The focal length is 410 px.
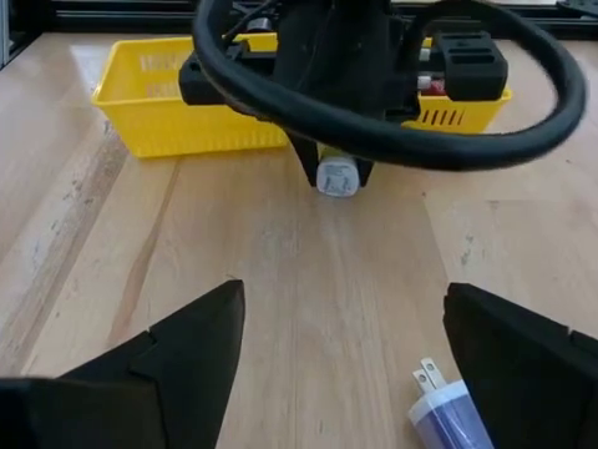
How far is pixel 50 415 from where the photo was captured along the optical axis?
38mm

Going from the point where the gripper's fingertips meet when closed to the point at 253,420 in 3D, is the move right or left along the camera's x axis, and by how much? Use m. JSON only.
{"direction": "left", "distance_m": 0.033}

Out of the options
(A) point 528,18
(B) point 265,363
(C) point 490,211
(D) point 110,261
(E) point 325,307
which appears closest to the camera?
(B) point 265,363

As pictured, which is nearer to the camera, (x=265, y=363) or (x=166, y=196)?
(x=265, y=363)

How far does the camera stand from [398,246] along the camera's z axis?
26.4cm

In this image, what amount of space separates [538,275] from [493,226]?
0.146ft

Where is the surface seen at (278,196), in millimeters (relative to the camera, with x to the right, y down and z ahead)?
(-15, -20, 296)

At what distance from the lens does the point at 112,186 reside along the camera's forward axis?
0.994 ft

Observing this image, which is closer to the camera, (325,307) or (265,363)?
(265,363)

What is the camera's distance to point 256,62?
241mm

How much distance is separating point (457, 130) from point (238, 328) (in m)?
0.274

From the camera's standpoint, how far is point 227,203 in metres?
0.290

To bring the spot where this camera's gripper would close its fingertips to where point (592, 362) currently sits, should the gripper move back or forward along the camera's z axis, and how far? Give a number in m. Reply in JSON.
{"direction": "back", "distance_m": 0.048}

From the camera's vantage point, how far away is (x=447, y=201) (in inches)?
11.60

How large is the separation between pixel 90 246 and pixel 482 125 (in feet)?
0.969

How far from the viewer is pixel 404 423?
18.7 centimetres

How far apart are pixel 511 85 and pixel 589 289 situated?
26.5 cm

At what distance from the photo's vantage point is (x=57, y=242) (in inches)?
10.34

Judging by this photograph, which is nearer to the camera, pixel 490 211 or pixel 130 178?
pixel 490 211

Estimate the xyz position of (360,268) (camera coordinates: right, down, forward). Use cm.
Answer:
(3.8, 2.7, 25.0)

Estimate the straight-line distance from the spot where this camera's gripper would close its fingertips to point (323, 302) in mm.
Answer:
127

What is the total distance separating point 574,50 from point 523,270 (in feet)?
1.281

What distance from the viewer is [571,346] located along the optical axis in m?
0.066

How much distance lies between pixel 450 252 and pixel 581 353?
20.4cm

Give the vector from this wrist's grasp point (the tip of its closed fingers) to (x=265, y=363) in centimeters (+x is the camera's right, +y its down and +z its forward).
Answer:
(-2.9, 5.2, 9.8)

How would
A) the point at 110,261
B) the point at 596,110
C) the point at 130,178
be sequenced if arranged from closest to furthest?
the point at 110,261 → the point at 130,178 → the point at 596,110

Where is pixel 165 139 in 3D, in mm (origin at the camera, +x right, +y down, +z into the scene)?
(-102, -65, 309)
